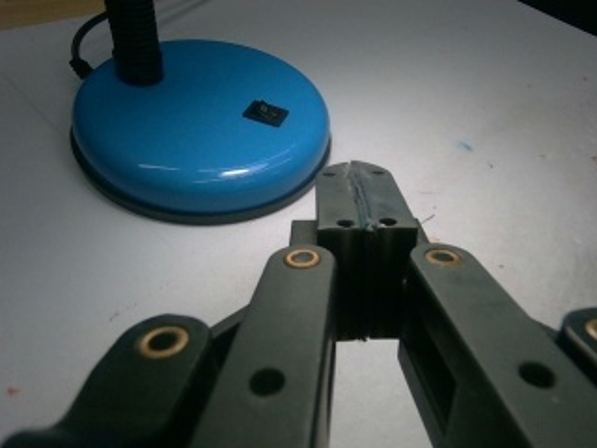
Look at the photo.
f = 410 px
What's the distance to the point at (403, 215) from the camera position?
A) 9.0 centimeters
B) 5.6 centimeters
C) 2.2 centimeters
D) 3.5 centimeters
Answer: A)
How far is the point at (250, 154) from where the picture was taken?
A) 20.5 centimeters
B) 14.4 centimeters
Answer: A)
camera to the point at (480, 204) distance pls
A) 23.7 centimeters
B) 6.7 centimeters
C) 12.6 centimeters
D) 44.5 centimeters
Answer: A)
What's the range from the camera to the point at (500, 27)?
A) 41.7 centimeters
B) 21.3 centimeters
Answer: A)
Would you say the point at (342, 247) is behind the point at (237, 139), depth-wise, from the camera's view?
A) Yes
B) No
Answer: B)
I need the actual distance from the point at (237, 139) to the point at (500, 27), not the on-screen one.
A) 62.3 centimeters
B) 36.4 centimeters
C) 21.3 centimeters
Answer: B)
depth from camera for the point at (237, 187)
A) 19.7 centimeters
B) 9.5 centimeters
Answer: A)
